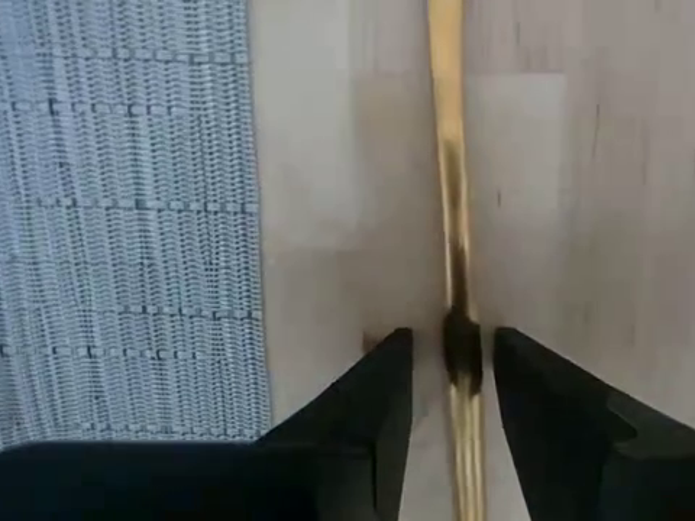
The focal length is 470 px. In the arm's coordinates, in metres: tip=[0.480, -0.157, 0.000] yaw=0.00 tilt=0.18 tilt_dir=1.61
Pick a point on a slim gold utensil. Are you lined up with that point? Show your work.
Slim gold utensil: at (449, 217)
Where the gripper would land: (451, 343)
Gap right in the picture ≈ -0.001 m
Gap up in the picture ≈ 0.029 m
Picture right, in the arm's axes = (cos(yaw), sin(yaw)) = (cos(0.00), sin(0.00)) = (1.000, 0.000)
Picture up, in the arm's axes = (-sin(yaw), cos(yaw)) = (0.000, 1.000)
Move = gap right × picture right + gap up × picture up = -0.001 × (1.000, 0.000) + 0.029 × (0.000, 1.000) = (-0.001, 0.029) m
Target = tip + move = (0.480, -0.157) + (-0.001, 0.029) = (0.479, -0.128) m
Length of the move = √((-0.001)² + 0.029²) = 0.029 m
Lined up (within 0.02 m)? 0.029 ≥ 0.02, so no
